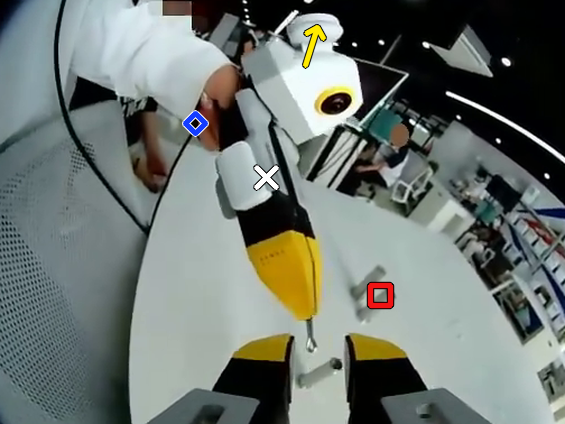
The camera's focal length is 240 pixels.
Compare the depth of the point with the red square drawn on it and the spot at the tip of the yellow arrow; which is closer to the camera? spot at the tip of the yellow arrow
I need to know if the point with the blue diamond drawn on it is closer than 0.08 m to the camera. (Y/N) N.
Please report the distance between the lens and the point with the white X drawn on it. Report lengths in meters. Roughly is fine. 0.11
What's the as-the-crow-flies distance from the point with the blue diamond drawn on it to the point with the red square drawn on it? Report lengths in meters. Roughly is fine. 0.30
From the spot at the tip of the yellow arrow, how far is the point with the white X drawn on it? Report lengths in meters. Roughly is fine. 0.11
